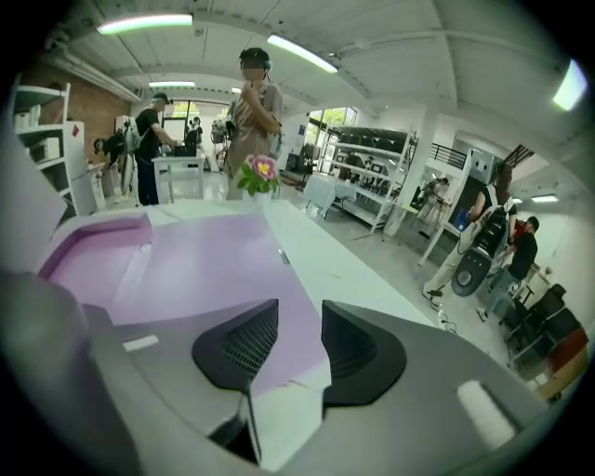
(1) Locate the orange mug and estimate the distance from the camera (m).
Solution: I don't see the orange mug anywhere in the frame.
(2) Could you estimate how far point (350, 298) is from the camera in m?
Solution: 0.225 m from the camera.
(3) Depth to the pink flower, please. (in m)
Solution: 0.325 m or so.
